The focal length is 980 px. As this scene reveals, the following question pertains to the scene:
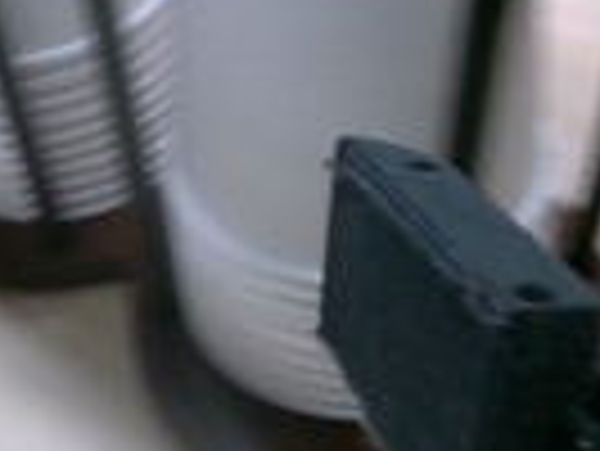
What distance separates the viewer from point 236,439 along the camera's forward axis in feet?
0.689

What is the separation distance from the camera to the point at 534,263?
8.2 cm

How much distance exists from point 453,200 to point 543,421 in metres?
0.020

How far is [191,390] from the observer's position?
218 mm

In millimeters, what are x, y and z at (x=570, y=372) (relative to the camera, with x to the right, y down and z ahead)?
(18, 10, 78)

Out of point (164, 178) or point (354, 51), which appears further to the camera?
point (164, 178)

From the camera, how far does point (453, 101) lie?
0.142 metres

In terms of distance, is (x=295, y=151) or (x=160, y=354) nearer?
(x=295, y=151)

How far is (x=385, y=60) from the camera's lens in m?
0.154

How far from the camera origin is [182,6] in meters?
0.166

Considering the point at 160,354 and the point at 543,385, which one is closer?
the point at 543,385

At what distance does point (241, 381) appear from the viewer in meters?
0.216

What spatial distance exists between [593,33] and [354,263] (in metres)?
0.247

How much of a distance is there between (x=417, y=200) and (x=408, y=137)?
77mm

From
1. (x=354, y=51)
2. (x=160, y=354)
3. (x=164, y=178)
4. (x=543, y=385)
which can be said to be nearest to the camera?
(x=543, y=385)

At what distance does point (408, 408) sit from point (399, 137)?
8.2 cm

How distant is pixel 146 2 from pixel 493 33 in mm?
113

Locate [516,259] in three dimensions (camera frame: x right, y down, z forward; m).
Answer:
(0.016, 0.002, 0.082)

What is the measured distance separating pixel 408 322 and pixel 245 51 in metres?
0.082

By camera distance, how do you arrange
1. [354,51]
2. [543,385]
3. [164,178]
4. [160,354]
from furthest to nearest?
[160,354], [164,178], [354,51], [543,385]

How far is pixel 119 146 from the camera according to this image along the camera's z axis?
0.194 metres

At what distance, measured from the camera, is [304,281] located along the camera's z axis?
18.3 centimetres

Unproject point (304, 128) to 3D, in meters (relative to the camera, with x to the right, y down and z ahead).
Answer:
(0.000, -0.016, 0.164)
